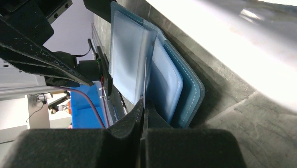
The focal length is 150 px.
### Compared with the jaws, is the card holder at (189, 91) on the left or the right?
Right.

